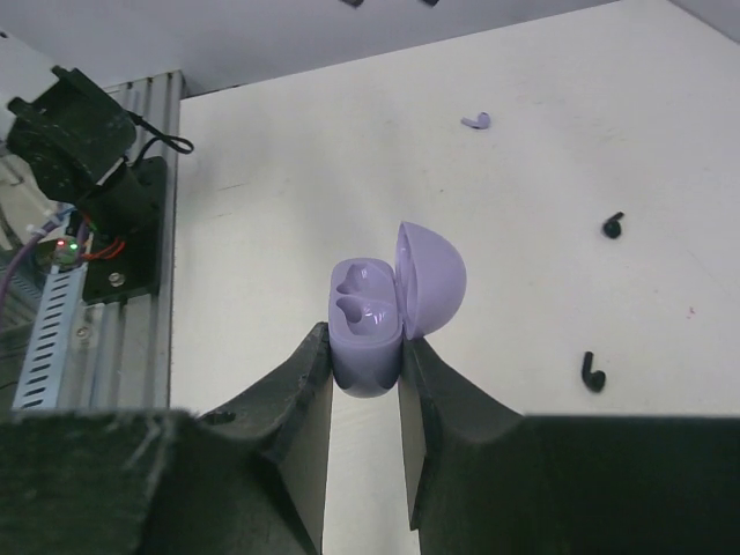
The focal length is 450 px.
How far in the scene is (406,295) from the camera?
0.414ft

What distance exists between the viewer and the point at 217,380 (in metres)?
0.353

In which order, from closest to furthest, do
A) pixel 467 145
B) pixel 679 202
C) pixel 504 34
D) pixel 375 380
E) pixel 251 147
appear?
pixel 375 380, pixel 679 202, pixel 467 145, pixel 251 147, pixel 504 34

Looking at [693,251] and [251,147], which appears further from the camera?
[251,147]

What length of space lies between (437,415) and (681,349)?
333 mm

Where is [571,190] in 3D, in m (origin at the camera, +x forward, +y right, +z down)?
(0.434, 0.194, -0.088)

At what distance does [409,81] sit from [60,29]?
469 millimetres

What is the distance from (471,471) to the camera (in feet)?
0.160

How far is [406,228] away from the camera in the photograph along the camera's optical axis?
0.438ft

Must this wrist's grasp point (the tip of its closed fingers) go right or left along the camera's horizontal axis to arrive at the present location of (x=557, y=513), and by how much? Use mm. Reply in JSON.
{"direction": "right", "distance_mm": 16}

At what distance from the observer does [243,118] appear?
56.7cm

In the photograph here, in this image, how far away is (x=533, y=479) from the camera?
0.040m

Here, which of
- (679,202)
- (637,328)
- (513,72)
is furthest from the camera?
(513,72)

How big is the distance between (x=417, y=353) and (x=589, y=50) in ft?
2.050

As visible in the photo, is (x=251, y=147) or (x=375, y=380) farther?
(x=251, y=147)

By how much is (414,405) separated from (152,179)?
49.6cm

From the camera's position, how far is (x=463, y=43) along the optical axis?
0.622 metres

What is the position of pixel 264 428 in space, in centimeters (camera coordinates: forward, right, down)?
(6.8, -1.6, 2.2)

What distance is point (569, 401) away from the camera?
315 millimetres

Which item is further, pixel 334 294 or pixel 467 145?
pixel 467 145

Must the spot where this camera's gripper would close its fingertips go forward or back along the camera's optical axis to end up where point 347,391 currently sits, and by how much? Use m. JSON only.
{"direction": "back", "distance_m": 0.023}

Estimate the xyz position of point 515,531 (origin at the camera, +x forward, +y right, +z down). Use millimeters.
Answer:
(45, 14, 25)

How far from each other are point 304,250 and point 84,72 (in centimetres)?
49.0

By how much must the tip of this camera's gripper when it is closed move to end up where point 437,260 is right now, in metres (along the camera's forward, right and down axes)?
(-0.027, 0.019, -0.023)

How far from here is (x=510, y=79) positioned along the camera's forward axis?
21.95 inches

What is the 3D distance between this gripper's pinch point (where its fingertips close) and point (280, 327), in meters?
0.240

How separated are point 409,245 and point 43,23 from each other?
2.336 feet
